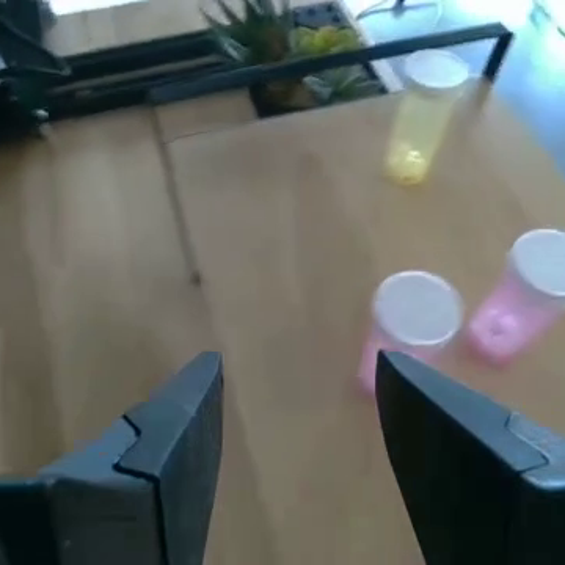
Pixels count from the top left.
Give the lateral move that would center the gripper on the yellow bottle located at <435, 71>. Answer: Right 2.5 in.
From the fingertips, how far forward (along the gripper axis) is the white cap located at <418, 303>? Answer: About 2.0 in.
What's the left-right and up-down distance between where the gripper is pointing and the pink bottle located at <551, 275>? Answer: Right 3.2 in, up 0.1 in.
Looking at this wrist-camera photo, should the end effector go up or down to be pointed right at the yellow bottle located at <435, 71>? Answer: Up.
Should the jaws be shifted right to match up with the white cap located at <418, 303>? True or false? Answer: True.
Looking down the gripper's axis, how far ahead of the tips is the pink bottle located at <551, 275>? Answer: About 2.2 in.
